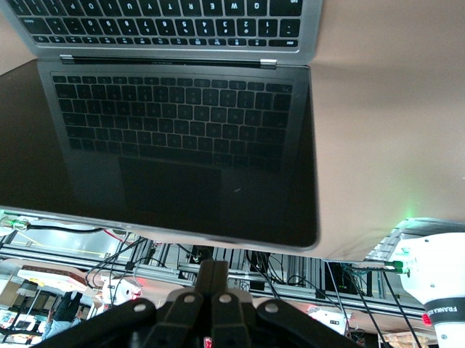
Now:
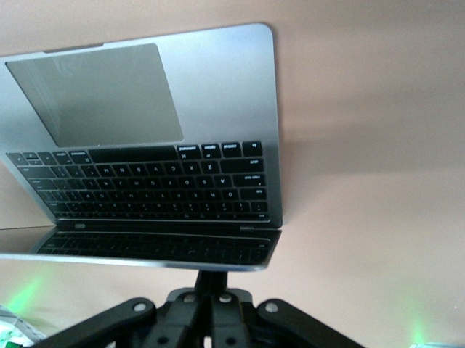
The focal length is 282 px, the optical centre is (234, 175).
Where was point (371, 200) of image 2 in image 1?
[428, 24]
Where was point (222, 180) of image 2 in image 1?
out of view
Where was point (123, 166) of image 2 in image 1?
out of view
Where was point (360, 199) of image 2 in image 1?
[414, 23]
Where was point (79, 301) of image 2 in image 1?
hidden
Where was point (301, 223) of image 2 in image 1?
[332, 60]
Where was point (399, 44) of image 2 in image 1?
out of view
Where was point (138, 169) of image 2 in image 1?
out of view
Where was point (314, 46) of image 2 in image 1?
out of view
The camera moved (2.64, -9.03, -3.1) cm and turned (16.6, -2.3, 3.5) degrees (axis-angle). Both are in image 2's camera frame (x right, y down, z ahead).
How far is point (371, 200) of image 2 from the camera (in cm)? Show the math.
In image 1: (428, 24)
Lens distortion: small
Corrected for the turn = (428, 24) rotated by (-16.6, 2.3, -3.5) degrees = (416, 104)
Disparity in y = 104 − 200 = -96 px
Pixels from centre = 104 − 175 = -71 px
Depth = (focal length × move down − pixels from centre × move ahead) ÷ disparity = (282 × (-9.03) − (-71) × (-3.1)) ÷ (-96) = (-2546.46 − 220.1) ÷ (-96) = -2766.56 ÷ (-96) = 28.8 cm
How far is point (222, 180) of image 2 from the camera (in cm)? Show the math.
In image 1: out of view, so can't triangulate
Depth ≈ 28.1 cm
